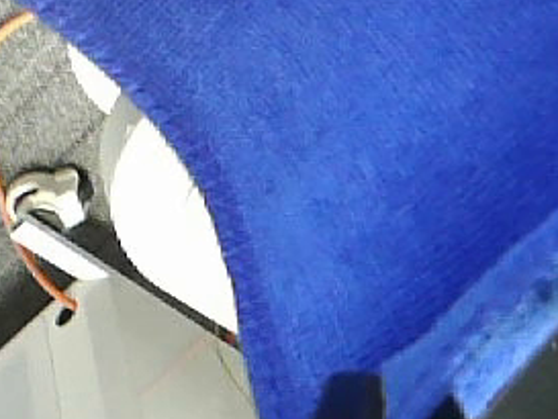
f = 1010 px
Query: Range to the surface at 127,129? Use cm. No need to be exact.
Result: roughly 46 cm
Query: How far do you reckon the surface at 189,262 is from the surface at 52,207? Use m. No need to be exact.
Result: roughly 0.57 m
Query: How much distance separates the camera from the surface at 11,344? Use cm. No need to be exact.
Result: roughly 103 cm
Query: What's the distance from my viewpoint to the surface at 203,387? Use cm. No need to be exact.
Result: roughly 96 cm
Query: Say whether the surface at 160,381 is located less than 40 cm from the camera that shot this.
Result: no
